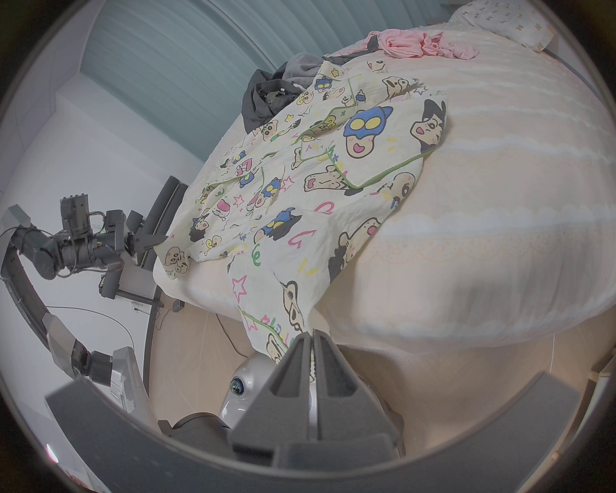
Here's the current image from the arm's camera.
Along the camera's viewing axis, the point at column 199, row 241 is 28.5 centimeters out.
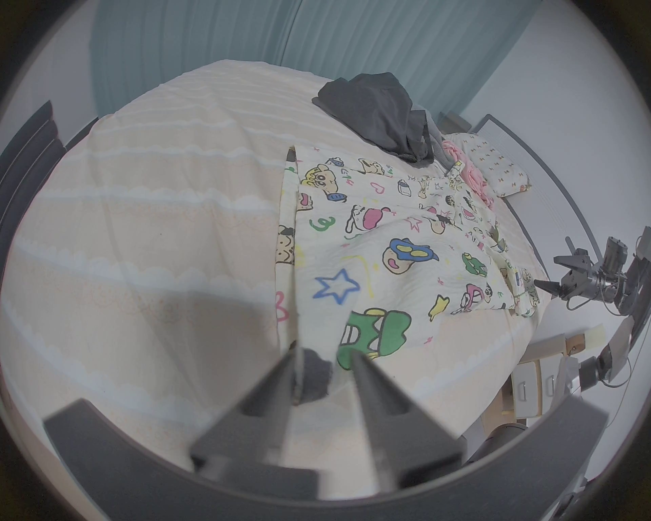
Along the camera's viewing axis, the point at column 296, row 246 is 13.1 centimeters out.
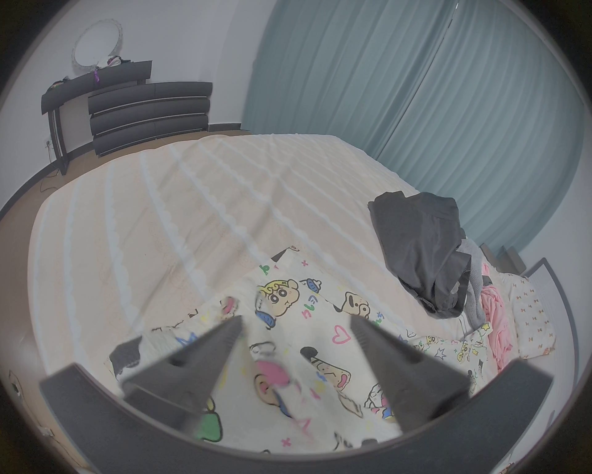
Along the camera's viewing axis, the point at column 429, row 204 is 28.2 centimeters out.
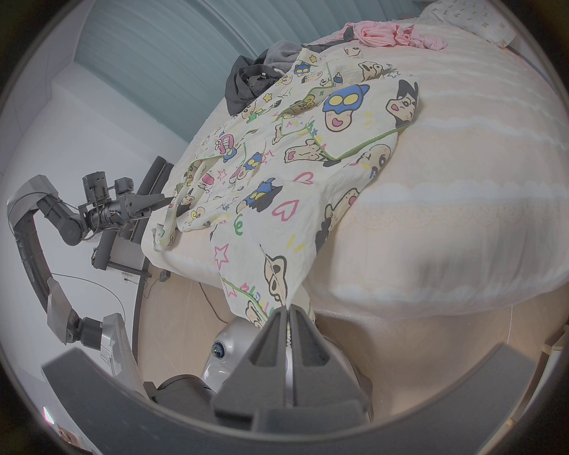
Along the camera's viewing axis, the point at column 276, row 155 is 17.6 centimeters out.
